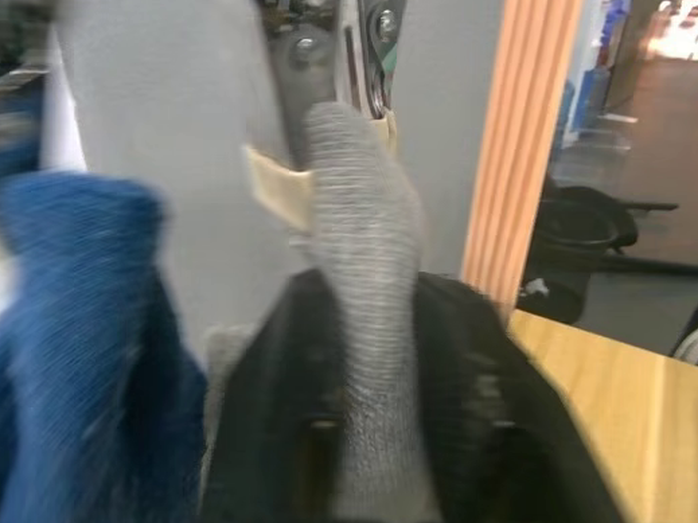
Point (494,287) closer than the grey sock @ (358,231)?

no

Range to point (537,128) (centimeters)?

around 41 cm

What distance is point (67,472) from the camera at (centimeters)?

around 7 cm

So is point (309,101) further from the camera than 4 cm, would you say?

yes

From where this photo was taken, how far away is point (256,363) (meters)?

around 0.07 m

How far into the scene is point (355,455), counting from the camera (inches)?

around 3 in

